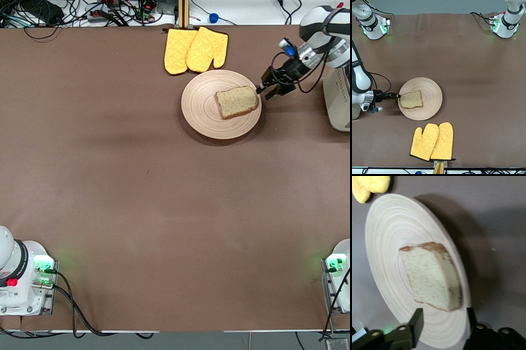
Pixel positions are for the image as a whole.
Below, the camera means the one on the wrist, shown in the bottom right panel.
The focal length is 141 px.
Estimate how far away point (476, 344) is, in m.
0.087
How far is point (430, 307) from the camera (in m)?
0.292
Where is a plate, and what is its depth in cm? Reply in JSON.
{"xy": [391, 230], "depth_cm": 28.9}
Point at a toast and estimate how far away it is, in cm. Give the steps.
Location: (433, 281)
Edge pixels: (422, 243), (443, 310)
Size in pixels = sqrt((443 - 422)^2 + (310 - 243)^2) = 70 px
Real size: about 11.0 cm
Distance = focal length * real size / size in pixels = 141 * 11.0 / 70 = 22.2 cm
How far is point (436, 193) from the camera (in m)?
0.219
